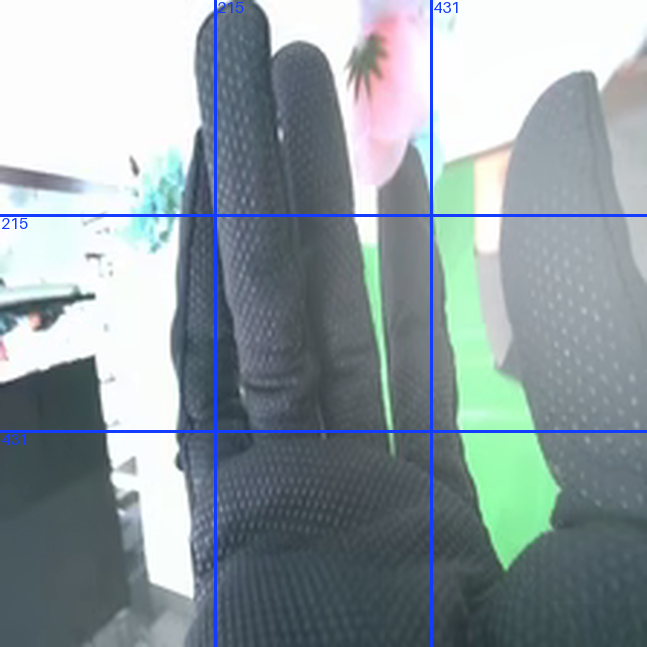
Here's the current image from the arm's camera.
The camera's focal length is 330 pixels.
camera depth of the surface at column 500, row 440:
1160 millimeters
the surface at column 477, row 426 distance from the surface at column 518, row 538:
255 millimeters
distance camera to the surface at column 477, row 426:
1207 millimeters
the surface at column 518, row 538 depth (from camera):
1154 millimeters
